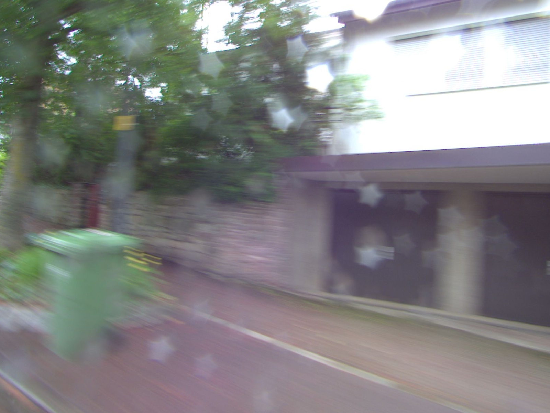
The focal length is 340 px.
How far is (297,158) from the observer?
8563 millimetres

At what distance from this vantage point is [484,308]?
6.33m

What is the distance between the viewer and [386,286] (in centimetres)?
712

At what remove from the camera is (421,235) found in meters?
6.93

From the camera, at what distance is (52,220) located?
40.4 ft

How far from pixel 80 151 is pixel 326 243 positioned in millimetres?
9271

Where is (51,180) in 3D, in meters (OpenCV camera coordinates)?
(-9.92, -1.10, 15.21)

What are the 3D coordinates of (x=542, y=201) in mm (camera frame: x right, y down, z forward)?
(4848, -89, 6093)

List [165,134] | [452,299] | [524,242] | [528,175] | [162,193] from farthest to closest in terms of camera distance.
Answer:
[165,134], [162,193], [452,299], [524,242], [528,175]

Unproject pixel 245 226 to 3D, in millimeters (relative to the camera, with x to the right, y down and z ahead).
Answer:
(-613, 413, 7160)

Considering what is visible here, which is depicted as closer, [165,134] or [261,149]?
[261,149]

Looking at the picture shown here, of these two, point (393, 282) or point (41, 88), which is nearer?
point (41, 88)

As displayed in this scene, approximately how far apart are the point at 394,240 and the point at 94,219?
29.3 ft

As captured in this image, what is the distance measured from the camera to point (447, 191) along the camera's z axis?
682cm

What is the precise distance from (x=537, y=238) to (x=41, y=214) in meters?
15.4

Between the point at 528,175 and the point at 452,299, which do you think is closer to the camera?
the point at 528,175

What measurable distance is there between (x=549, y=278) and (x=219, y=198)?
627 cm

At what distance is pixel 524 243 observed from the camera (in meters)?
6.17

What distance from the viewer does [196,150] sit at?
7.69 meters

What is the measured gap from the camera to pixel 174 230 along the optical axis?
8026 millimetres

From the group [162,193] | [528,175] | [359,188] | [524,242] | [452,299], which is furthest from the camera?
[162,193]

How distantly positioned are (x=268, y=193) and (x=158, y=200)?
2.92 metres

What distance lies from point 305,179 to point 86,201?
7381 millimetres
